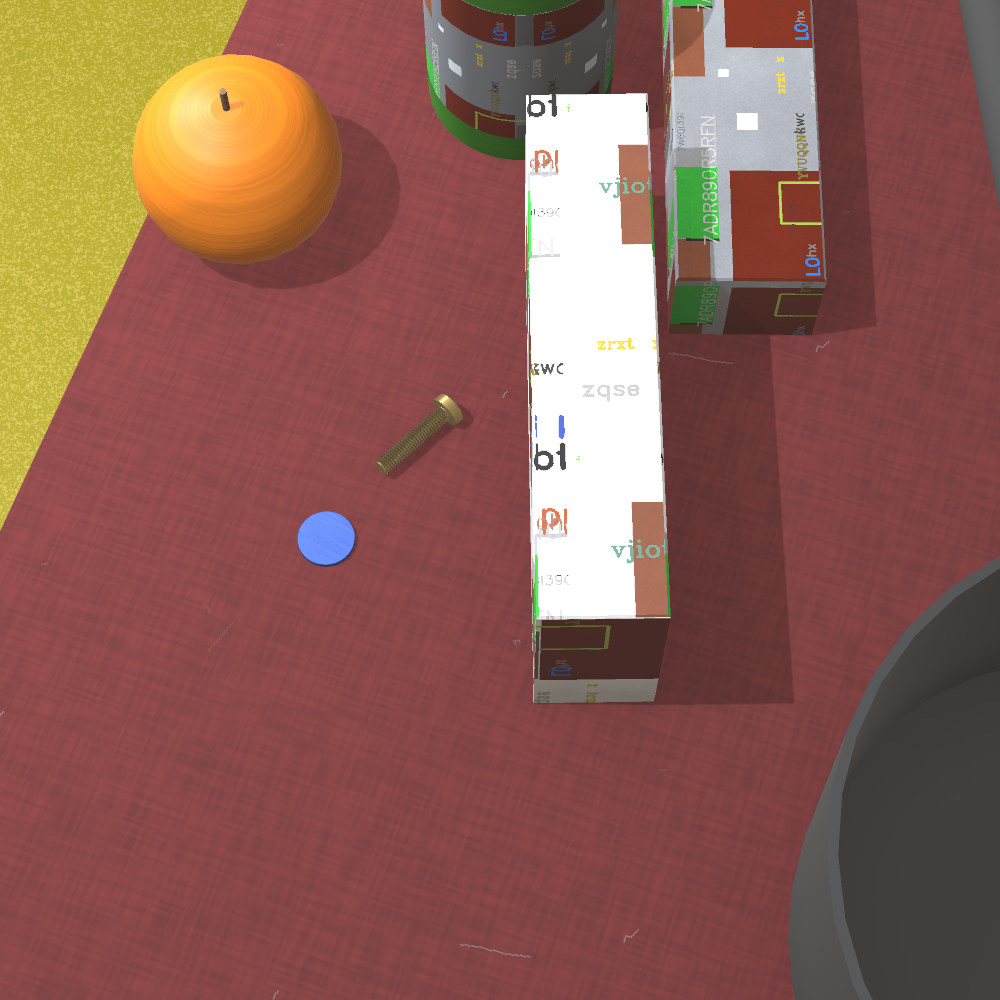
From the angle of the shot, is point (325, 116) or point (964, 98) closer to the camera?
point (325, 116)

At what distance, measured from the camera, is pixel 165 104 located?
73.9cm

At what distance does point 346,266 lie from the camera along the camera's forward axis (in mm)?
784

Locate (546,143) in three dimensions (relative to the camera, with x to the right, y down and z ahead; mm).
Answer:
(15, -114, 705)

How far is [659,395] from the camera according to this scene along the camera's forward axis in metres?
0.67

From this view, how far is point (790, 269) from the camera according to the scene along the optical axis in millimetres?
736

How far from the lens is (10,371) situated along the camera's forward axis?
172.3 centimetres

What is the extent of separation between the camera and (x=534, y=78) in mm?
751

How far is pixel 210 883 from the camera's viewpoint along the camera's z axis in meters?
0.70

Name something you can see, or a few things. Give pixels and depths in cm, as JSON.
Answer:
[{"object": "bolt", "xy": [421, 432], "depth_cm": 75.0}]

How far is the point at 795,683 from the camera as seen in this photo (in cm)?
72.4

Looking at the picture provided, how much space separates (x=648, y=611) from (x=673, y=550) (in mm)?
100

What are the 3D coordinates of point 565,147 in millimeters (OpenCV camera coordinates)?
(21, -113, 704)

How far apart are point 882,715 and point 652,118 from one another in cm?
25.1

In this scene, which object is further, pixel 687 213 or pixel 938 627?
pixel 687 213

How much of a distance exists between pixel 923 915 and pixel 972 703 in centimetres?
7.2

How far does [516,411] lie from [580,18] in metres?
0.14

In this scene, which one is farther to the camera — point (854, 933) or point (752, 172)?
point (752, 172)
